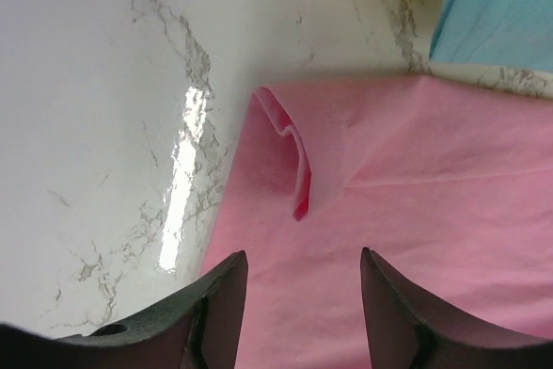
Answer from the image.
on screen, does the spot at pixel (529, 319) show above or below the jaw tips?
In the picture, the spot at pixel (529, 319) is below the jaw tips.
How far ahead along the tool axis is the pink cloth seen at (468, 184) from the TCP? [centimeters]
5.7 cm ahead.
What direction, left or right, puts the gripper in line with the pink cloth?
Right.
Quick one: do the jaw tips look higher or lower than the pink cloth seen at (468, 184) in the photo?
The jaw tips are lower in the photo.
